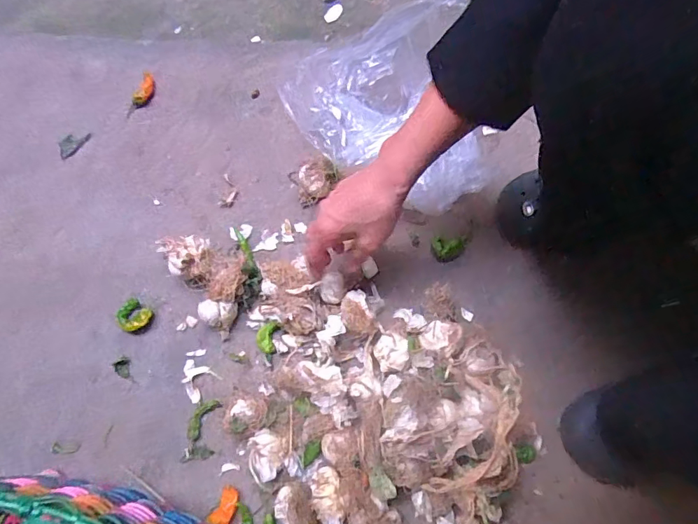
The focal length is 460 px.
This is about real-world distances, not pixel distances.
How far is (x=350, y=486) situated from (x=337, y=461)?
29mm

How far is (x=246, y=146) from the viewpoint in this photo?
626 mm

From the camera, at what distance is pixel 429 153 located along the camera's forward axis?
396 millimetres

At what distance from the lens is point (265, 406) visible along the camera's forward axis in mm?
501

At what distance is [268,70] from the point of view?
65.8 centimetres

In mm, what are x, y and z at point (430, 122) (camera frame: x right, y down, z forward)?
(68, -115, 384)

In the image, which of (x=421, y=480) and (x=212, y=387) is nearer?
(x=421, y=480)

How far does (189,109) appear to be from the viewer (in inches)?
25.08

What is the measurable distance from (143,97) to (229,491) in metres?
0.52

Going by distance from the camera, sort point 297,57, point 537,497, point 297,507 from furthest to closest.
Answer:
point 297,57
point 537,497
point 297,507

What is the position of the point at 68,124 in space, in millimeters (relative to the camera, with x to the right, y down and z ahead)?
(-394, -193, 630)

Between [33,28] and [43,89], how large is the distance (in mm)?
127

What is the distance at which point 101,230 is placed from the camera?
1.928ft

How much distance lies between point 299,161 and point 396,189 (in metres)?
0.25

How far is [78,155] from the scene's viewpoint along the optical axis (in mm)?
617

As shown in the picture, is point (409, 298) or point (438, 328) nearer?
point (438, 328)

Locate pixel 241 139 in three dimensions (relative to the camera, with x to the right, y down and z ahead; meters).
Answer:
(-0.150, -0.170, 0.630)

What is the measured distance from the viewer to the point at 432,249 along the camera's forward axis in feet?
1.89

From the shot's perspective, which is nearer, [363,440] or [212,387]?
[363,440]

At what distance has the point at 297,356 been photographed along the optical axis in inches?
21.22

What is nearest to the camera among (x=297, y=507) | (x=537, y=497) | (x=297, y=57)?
(x=297, y=507)

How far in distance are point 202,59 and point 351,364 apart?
49.9 centimetres

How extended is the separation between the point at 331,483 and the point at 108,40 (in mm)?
692
